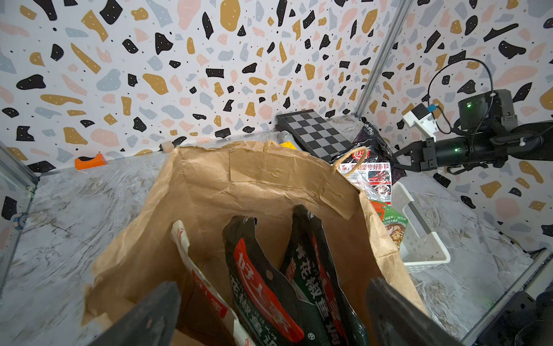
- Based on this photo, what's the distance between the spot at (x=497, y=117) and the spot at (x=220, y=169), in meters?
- 0.506 meters
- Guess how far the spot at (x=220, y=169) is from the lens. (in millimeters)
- 219 millimeters
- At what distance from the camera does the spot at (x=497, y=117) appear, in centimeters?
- 36.0 centimeters
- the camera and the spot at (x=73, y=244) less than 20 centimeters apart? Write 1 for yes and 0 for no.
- 0
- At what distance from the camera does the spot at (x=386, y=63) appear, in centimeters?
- 79.6 centimeters
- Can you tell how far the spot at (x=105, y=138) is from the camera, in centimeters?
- 53.1 centimeters
